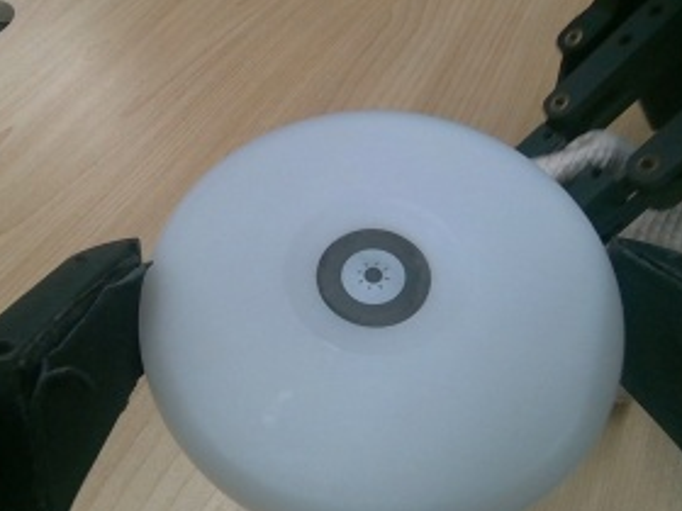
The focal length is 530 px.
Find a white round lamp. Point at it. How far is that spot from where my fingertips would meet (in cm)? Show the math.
Where the fingertips would meet: at (359, 269), depth ≈ 11.4 cm
White round lamp: at (381, 327), depth ≈ 7.5 cm
Forward = object depth - fingertip depth = 7.5 - 11.4 = -3.9 cm
Right of the fingertips ≈ 0.0 cm
Down from the fingertips ≈ 0.6 cm
Straight-line distance = √(forward² + right² + down²) = √((-3.9)² + 0.0² + 0.6²) = 3.9 cm
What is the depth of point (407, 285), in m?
0.078
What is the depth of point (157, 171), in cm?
26.8
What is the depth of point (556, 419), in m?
0.069
